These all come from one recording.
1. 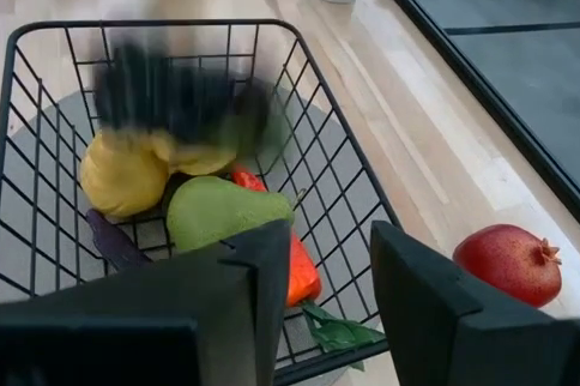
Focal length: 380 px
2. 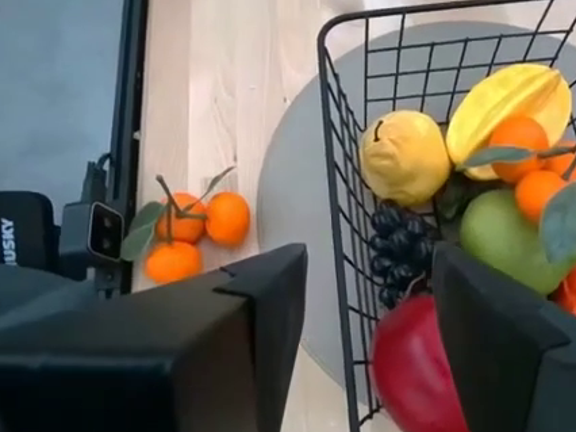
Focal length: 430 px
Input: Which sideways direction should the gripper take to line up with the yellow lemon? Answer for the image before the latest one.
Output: left
